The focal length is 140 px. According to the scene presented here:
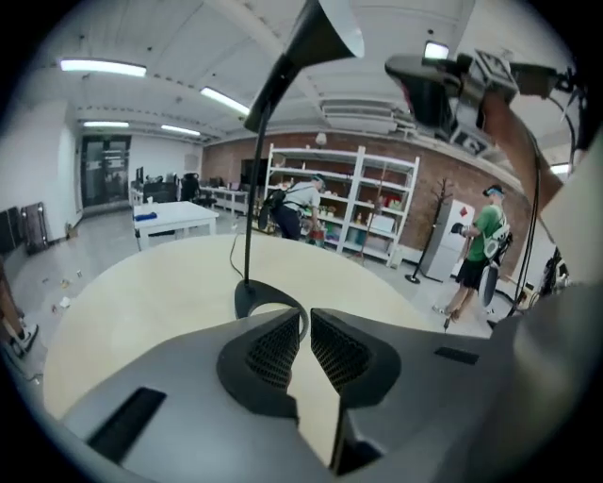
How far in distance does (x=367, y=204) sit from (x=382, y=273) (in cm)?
124.3

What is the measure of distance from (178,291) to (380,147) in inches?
145.09

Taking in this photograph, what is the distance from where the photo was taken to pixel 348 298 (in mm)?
398

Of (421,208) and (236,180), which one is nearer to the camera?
(421,208)

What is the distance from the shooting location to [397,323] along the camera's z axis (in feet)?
1.019

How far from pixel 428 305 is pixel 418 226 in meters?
1.783

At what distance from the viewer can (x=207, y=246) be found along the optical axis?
55.5 centimetres

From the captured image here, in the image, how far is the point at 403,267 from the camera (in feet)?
8.324

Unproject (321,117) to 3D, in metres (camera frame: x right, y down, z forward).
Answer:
(0.384, -2.529, 2.430)

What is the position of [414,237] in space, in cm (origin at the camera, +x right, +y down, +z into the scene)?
(243.3, -2.6, 266.9)

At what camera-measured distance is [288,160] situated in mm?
3458

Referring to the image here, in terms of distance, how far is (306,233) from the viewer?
318.1 centimetres

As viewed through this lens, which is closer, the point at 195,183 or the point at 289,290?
the point at 289,290

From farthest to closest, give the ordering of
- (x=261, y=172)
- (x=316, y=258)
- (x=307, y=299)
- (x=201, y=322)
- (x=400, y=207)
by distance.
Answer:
(x=261, y=172) > (x=400, y=207) > (x=316, y=258) > (x=307, y=299) > (x=201, y=322)

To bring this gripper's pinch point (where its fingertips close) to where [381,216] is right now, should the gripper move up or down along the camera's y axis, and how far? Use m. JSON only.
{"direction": "up", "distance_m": 0.450}

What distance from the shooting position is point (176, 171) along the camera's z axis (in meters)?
4.449

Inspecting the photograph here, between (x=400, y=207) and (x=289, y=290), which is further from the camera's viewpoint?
(x=400, y=207)

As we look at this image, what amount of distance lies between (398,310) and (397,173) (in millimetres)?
3138

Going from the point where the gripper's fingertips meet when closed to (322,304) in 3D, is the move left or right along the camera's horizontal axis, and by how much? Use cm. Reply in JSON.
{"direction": "right", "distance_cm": 4.4}

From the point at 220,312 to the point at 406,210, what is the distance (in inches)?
108.74

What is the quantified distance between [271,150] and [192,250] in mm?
3226

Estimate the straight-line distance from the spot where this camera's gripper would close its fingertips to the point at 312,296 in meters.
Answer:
0.299

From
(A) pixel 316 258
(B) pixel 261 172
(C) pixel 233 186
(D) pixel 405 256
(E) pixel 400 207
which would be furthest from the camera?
(C) pixel 233 186

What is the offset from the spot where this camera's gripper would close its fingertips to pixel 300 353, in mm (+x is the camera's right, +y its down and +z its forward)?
(-14, 163, 115)

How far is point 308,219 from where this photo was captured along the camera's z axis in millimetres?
3522

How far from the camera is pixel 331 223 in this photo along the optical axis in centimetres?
324.9

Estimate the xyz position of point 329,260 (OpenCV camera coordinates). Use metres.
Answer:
(0.117, 0.101, 0.629)
